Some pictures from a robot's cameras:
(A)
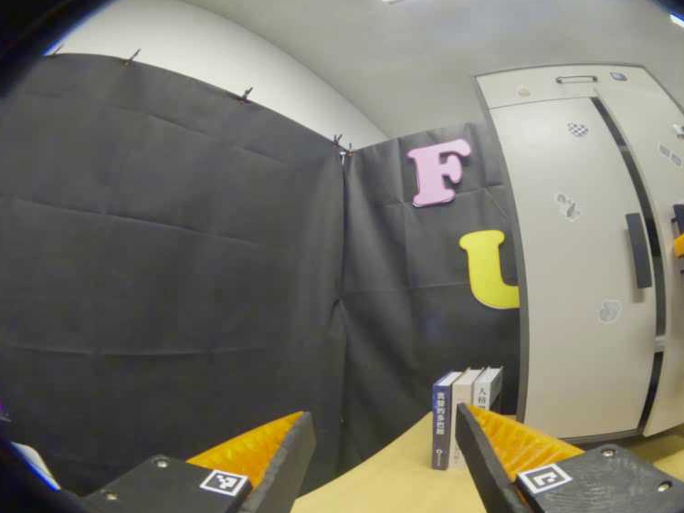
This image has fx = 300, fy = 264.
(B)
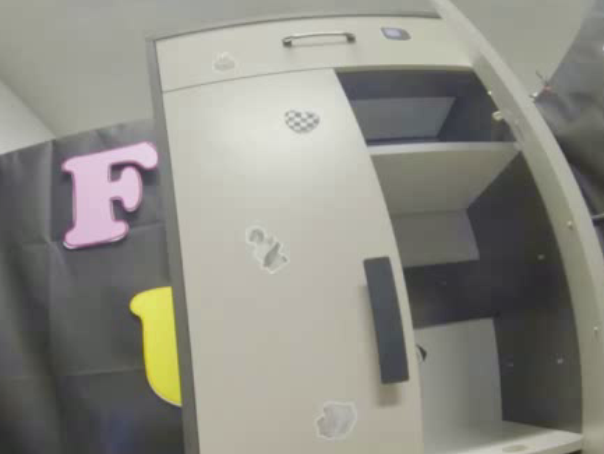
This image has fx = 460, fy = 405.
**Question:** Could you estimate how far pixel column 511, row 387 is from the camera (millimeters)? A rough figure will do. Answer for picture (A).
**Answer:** approx. 902mm

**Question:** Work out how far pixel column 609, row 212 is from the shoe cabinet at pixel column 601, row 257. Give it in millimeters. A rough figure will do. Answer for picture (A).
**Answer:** approx. 106mm

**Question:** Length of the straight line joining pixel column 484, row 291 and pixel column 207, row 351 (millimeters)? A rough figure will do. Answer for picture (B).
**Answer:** approx. 584mm

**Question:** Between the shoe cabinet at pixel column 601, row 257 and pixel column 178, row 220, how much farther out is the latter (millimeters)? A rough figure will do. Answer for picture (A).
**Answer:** approx. 407mm

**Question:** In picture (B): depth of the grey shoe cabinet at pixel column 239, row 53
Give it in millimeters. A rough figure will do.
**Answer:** approx. 693mm

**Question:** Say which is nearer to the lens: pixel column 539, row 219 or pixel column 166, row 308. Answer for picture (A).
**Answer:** pixel column 539, row 219

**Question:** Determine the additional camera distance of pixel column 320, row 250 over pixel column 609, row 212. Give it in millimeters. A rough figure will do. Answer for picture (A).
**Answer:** approx. 909mm

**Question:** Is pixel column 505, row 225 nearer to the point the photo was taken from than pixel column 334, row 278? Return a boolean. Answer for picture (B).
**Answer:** false

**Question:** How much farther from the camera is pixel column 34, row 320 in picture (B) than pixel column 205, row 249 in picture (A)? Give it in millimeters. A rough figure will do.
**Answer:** 172mm

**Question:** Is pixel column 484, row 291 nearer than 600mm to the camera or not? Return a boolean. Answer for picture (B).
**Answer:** false

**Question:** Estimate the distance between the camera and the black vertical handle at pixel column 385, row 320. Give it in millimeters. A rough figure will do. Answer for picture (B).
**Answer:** approx. 474mm

